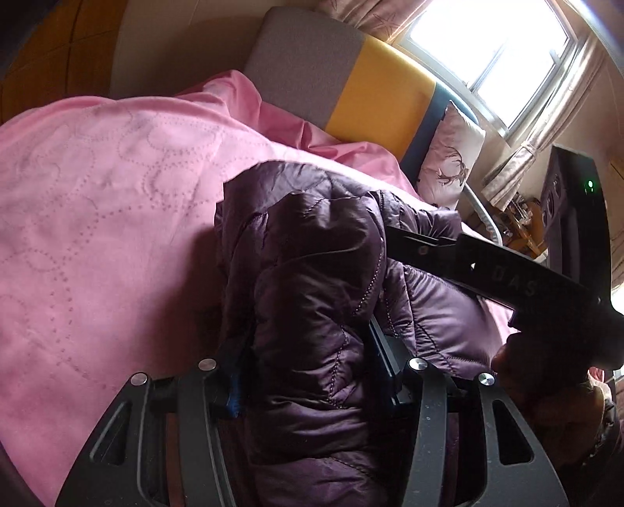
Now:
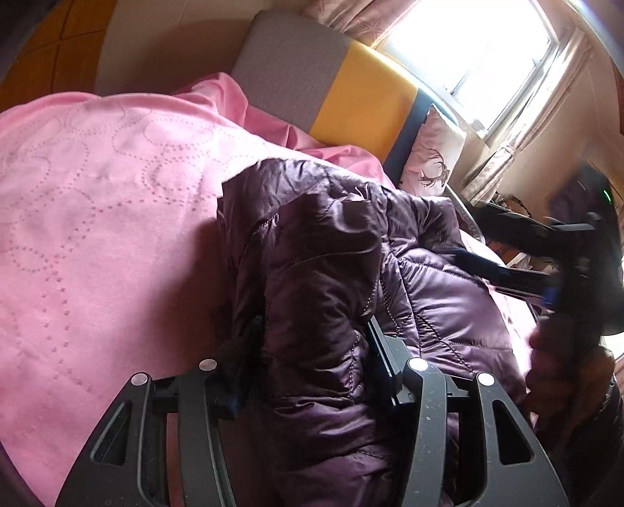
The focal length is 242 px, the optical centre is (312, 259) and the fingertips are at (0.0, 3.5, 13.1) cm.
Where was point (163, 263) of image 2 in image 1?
[156, 267]
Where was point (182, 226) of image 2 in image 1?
[175, 231]
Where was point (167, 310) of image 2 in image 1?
[161, 312]
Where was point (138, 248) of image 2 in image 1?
[135, 252]
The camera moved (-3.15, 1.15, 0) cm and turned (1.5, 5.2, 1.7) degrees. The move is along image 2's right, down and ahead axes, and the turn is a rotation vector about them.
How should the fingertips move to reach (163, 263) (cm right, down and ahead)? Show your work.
Same point in image 1: (156, 267)
Lens distortion: too large to triangulate
Depth by eye ~ 15.3 cm
Right of the camera ~ -10.9 cm
Down from the camera ~ 0.3 cm
From the fingertips = (right, down, depth) - fingertips = (-10.9, 0.3, 15.3) - (0.0, 3.5, 13.1) = (-10.9, -3.2, 2.2) cm
Would the fingertips close on that exact spot? no
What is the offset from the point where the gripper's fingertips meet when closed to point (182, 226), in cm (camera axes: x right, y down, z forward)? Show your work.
Same point in image 1: (175, 231)
Lens distortion: too large to triangulate
Depth by eye ~ 17.8 cm
Right of the camera ~ -10.8 cm
Down from the camera ~ -2.8 cm
From the fingertips = (right, down, depth) - fingertips = (-10.8, -2.8, 17.8) - (0.0, 3.5, 13.1) = (-10.8, -6.3, 4.7) cm
Would the fingertips close on that exact spot? no
